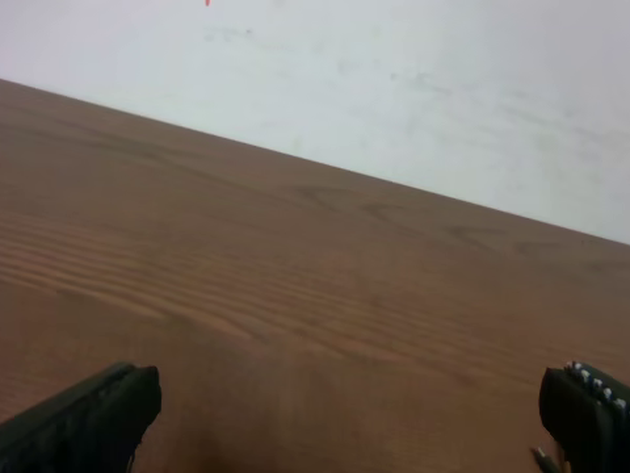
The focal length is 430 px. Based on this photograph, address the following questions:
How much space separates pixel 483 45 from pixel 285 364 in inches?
17.77

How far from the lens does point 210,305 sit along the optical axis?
1.107ft

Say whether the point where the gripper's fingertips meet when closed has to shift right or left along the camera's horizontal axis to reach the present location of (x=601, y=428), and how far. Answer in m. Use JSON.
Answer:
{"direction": "right", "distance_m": 0.041}

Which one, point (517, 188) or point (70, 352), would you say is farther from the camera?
point (517, 188)

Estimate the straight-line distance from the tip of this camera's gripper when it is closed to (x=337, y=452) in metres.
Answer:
0.189

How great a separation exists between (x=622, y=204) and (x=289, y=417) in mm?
597

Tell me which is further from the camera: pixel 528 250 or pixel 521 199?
pixel 521 199

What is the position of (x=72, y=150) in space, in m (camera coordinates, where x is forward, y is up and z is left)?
(0.489, 0.094, 0.263)

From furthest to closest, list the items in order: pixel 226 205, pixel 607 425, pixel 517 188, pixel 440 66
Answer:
pixel 517 188, pixel 440 66, pixel 226 205, pixel 607 425

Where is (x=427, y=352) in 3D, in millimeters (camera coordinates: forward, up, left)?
(341, -95, -92)

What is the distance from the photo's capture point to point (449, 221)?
55.0cm

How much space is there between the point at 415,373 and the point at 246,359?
5.01 inches

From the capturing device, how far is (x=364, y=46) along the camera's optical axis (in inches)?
20.83

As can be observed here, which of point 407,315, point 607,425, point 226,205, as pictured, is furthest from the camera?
point 226,205

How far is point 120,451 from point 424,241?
0.441 meters

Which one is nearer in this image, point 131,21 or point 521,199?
point 131,21

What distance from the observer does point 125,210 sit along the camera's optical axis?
0.416 meters

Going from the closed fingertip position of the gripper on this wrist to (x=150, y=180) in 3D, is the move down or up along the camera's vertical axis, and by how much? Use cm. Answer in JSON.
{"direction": "up", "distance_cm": 9.3}

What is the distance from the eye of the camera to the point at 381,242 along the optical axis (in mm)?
468

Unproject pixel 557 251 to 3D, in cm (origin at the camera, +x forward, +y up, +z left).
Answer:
(54.6, -2.0, -32.7)

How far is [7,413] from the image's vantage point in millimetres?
241

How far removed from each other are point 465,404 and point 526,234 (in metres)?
0.345

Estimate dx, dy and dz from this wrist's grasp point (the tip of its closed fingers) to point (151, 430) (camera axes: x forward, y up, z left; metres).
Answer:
(0.153, -0.075, 0.099)

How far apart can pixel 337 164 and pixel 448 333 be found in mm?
319

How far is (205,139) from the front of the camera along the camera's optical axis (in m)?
0.592

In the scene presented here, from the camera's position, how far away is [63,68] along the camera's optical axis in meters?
0.590

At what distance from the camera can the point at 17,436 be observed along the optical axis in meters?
0.066
